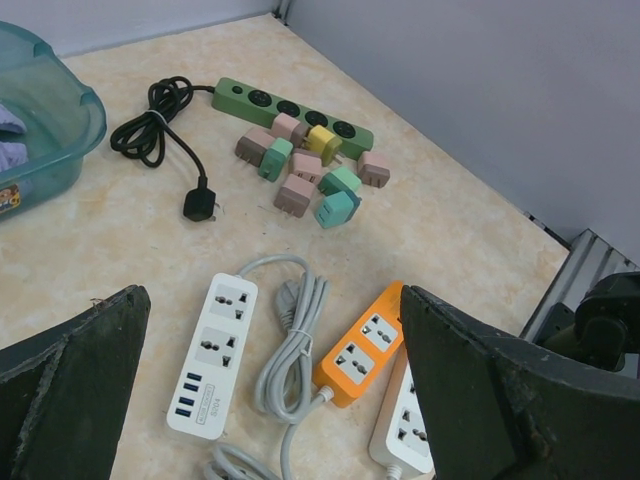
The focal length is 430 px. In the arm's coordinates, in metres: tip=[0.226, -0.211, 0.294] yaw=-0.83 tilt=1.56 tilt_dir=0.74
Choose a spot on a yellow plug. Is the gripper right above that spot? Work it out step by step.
Yellow plug: at (349, 367)
Where the gripper would land: (195, 468)
Gap right in the picture ≈ 0.137 m
Gap up in the picture ≈ 0.092 m
Picture right, in the arm's axes = (cos(yaw), sin(yaw)) = (cos(-0.83), sin(-0.83)) = (0.675, -0.738)
Picture up, in the arm's axes = (-sin(yaw), cos(yaw)) = (0.738, 0.675)
Move = gap right * picture right + gap up * picture up = 0.137 * (0.675, -0.738) + 0.092 * (0.738, 0.675) = (0.160, -0.039) m
New position = tip + move = (0.226, -0.211) + (0.160, -0.039) = (0.386, -0.250) m
Distance to move = sqrt(0.160^2 + (-0.039)^2) = 0.165 m
Lined up (within 0.02 m)? 0.165 >= 0.02, so no
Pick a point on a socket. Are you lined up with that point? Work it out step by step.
Socket: at (199, 405)
Where the gripper would land: (195, 468)
Gap right in the picture ≈ -0.004 m
Gap up in the picture ≈ 0.043 m
Picture right, in the arm's axes = (cos(yaw), sin(yaw)) = (cos(-0.83), sin(-0.83)) = (0.675, -0.738)
Picture up, in the arm's axes = (-sin(yaw), cos(yaw)) = (0.738, 0.675)
Move = gap right * picture right + gap up * picture up = -0.004 * (0.675, -0.738) + 0.043 * (0.738, 0.675) = (0.029, 0.032) m
New position = tip + move = (0.226, -0.211) + (0.029, 0.032) = (0.255, -0.179) m
Distance to move = sqrt(0.029^2 + 0.032^2) = 0.043 m
Lined up (within 0.02 m)? 0.043 >= 0.02, so no
